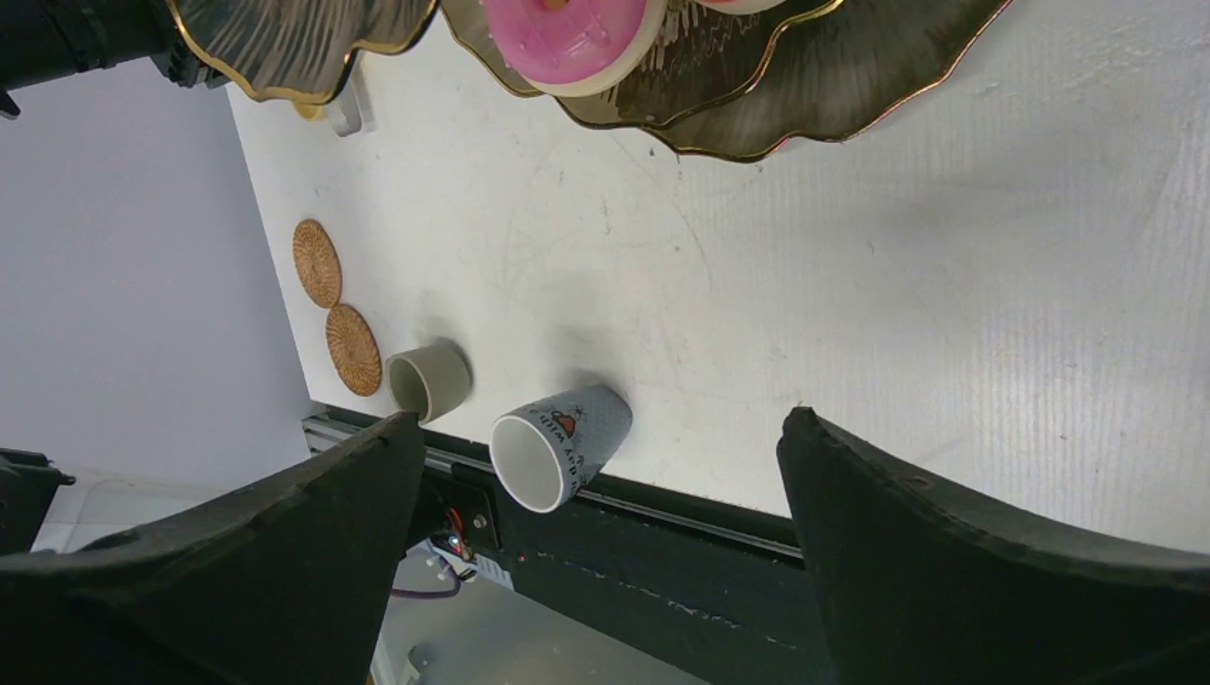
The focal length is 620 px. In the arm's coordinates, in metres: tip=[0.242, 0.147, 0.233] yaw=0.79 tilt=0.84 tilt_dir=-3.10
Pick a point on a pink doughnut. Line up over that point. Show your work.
Pink doughnut: pixel (572, 43)
Where the gripper would land: (881, 264)
Offset right in the picture: about -0.066 m
Offset up in the picture: about 0.094 m
Picture right, in the arm's axes = (cos(yaw), sin(yaw)) = (cos(0.79), sin(0.79)) = (0.704, 0.710)
Picture up, in the arm's axes = (-sin(yaw), cos(yaw)) = (-0.710, 0.704)
Move = offset right * picture right + offset up * picture up = -0.066 * (0.704, 0.710) + 0.094 * (-0.710, 0.704) = (-0.113, 0.019) m
Target = tip + move = (0.242, 0.147) + (-0.113, 0.019) = (0.129, 0.166) m
Length of the move = sqrt((-0.113)^2 + 0.019^2) = 0.115 m
Lined up already (within 0.02 m)? 0.115 >= 0.02, so no
